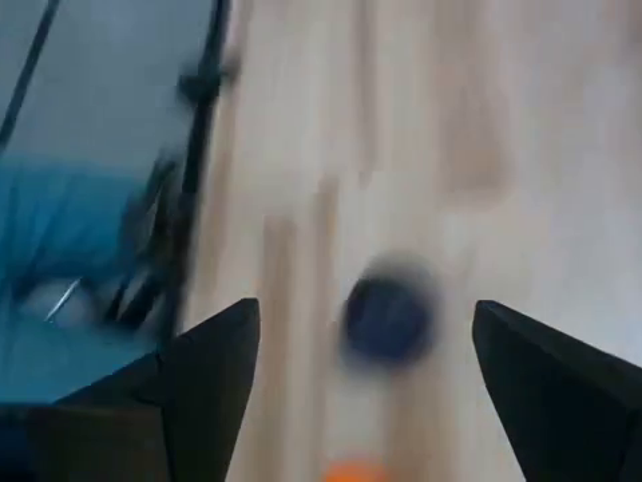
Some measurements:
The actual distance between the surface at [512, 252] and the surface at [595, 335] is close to 65 mm.
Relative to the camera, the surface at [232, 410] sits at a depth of 86 mm.
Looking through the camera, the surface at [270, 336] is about 284 mm away.
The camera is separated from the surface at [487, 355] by 97 mm.
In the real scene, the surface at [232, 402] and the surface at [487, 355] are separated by 57 mm, point to point.
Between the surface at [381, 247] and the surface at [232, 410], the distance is 216 mm.
